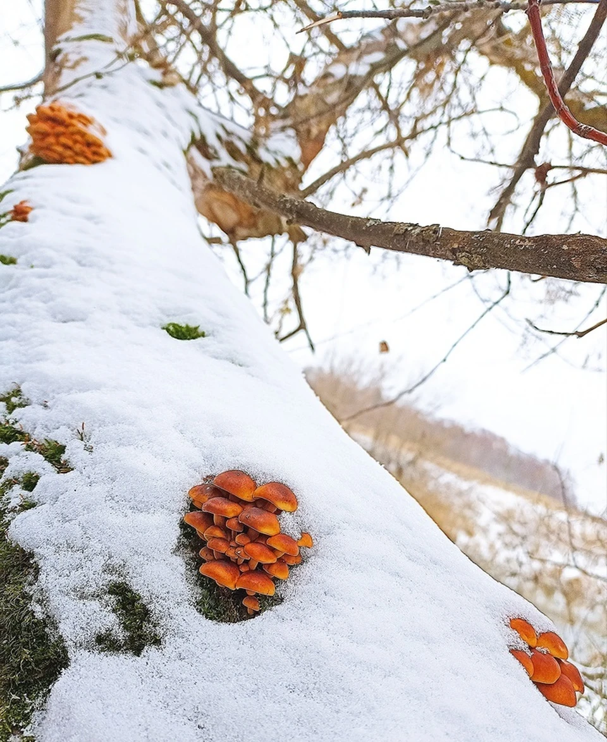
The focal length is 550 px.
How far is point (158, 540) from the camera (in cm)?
48.8
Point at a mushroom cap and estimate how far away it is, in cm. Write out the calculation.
Location: (236, 484)
Edges: (217, 474), (253, 491)
Apparent size = √((253 − 217)² + (491 − 474)²) = 40 px
Real size ≈ 3.6 cm
Distance = focal length × real size ÷ apparent size = 550 × 3.6 ÷ 40 = 49.5 cm
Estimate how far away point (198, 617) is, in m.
0.46
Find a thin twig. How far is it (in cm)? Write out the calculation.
Location: (435, 366)
Edges: (342, 423), (509, 285)
Apparent size = √((509 − 342)² + (423 − 285)²) = 217 px
Real size ≈ 47.3 cm
Distance = focal length × real size ÷ apparent size = 550 × 47.3 ÷ 217 = 119.9 cm
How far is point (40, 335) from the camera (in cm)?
65.7
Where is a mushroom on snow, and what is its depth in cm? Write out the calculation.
Location: (245, 533)
Edges: (222, 472), (269, 593)
Apparent size = √((269 − 222)² + (593 − 472)²) = 130 px
Real size ≈ 11.4 cm
Distance = focal length × real size ÷ apparent size = 550 × 11.4 ÷ 130 = 48.2 cm
